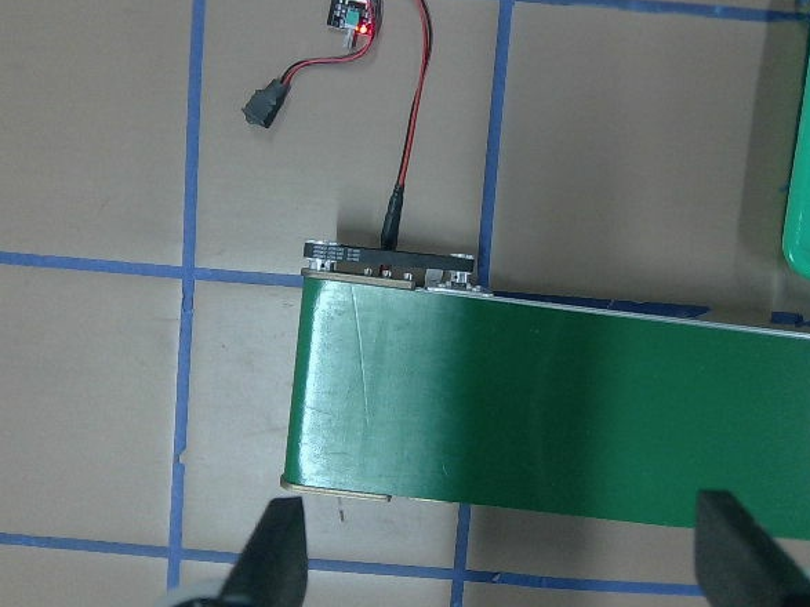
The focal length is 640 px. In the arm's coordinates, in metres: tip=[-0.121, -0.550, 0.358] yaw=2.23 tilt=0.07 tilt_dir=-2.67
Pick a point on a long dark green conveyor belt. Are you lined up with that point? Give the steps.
Long dark green conveyor belt: at (431, 396)
Going straight down, the gripper lands at: (461, 342)
Error right in the picture ≈ -0.021 m
Error up in the picture ≈ -0.039 m
Picture right, in the arm's axes = (cos(yaw), sin(yaw)) = (cos(2.23), sin(2.23)) = (-0.612, 0.790)
Picture up, in the arm's axes = (-sin(yaw), cos(yaw)) = (-0.790, -0.612)
Move = error right × picture right + error up × picture up = -0.021 × (-0.612, 0.790) + (-0.039) × (-0.790, -0.612) = (0.044, 0.007) m
Goal = tip + move = (-0.121, -0.550) + (0.044, 0.007) = (-0.077, -0.543) m
Distance to move = √(0.044² + 0.007²) = 0.045 m
Lined up (within 0.02 m)? 0.045 ≥ 0.02, so no
